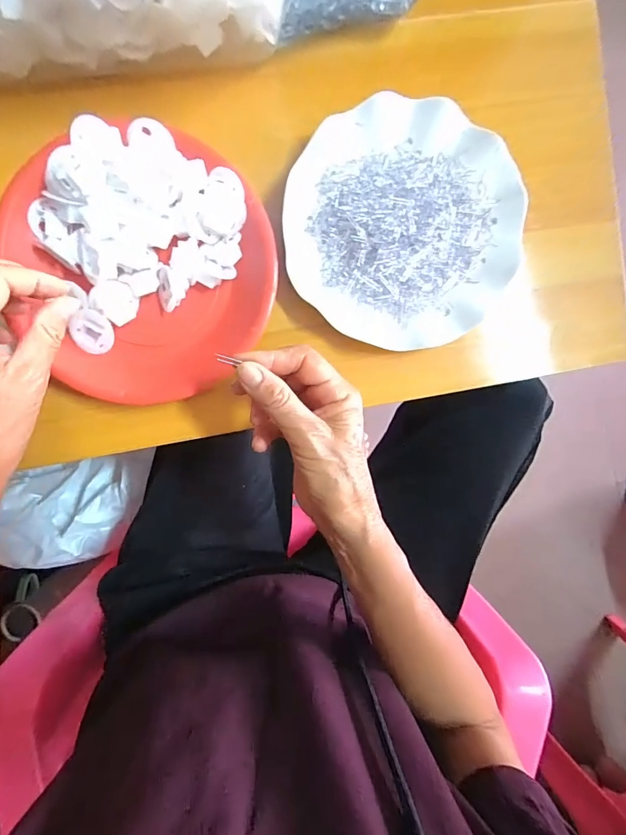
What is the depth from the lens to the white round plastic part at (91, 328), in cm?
29.5
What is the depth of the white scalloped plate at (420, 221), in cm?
31.1
